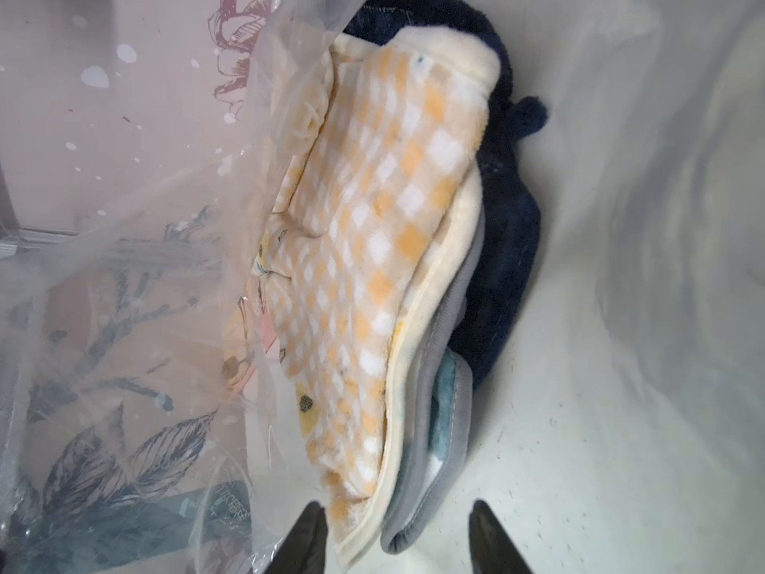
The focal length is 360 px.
> The dark navy cloth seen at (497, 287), left of the hand or right of it? Answer in JSON.
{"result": "right"}
> What is the projected distance from the fingertips to the dark navy cloth along the approach direction? In m, please. Answer in JSON.
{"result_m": 0.101}
> Which direction along the image's vertical axis must the gripper shift to point at the dark navy cloth? Answer in JSON.
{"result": "up"}
